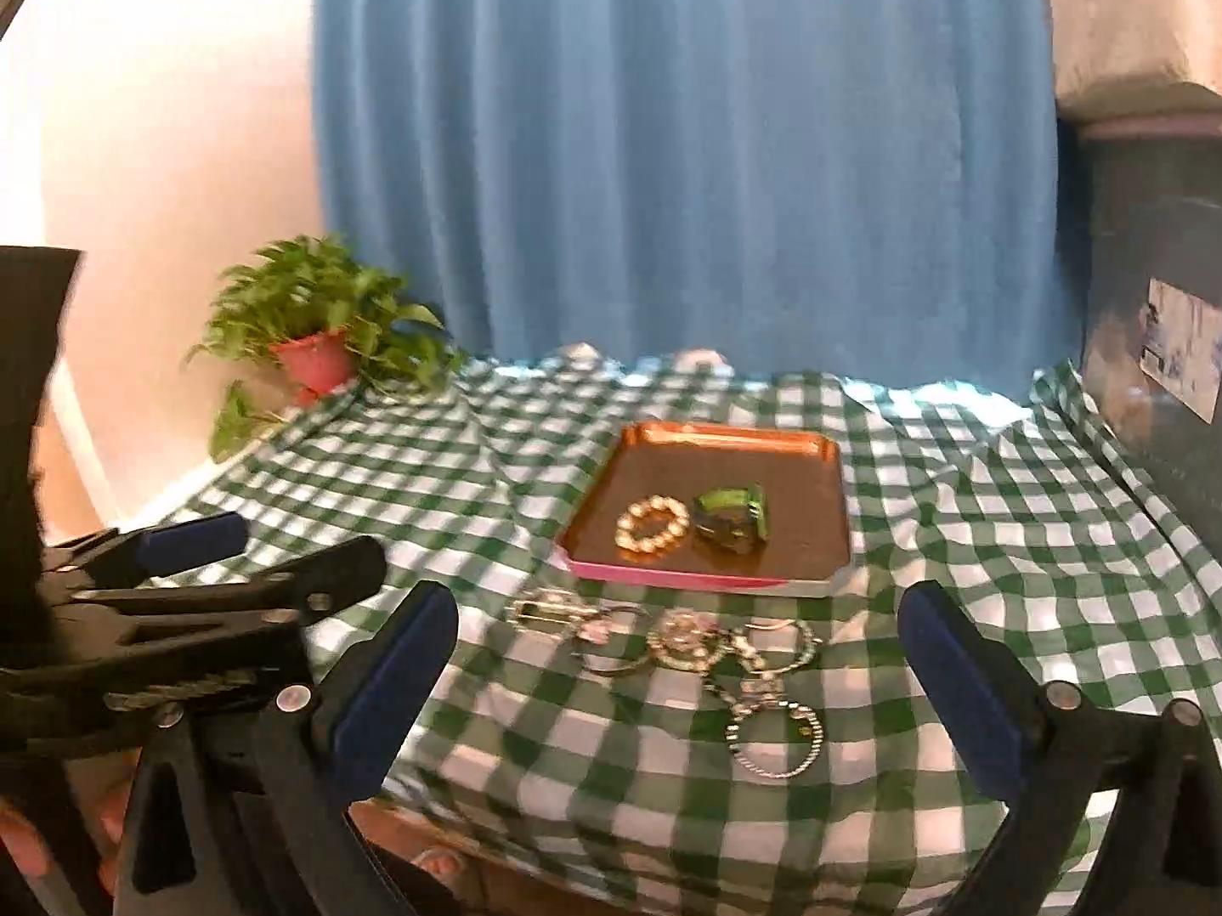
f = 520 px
<question>To slide the potted plant near (313,313) toward the centre of the photo, which side of it should you push on, right or left?</question>
<answer>Left</answer>
<question>If you pan a magnifier downward starting at the photo's top edge, which of the potted plant near (313,313) or the jewelry near (653,508) does it pass over first?</question>
<answer>The potted plant</answer>
<question>For the quickest grab of the potted plant near (313,313), should the gripper parked at the left or right edge of the picture be used?</question>
<answer>Left</answer>
